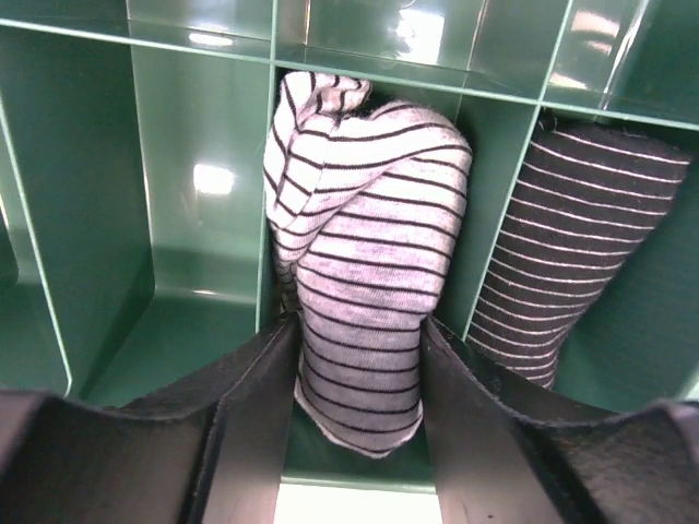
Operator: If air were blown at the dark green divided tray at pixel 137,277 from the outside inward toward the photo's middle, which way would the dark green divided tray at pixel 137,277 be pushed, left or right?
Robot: right
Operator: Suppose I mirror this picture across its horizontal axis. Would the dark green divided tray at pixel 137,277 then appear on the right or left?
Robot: left
